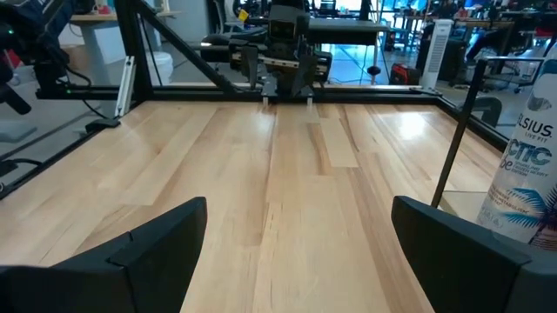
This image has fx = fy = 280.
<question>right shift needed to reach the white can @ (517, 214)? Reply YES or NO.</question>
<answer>YES</answer>
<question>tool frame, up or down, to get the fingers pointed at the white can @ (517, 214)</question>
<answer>down</answer>
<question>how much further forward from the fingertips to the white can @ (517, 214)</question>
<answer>86 millimeters</answer>
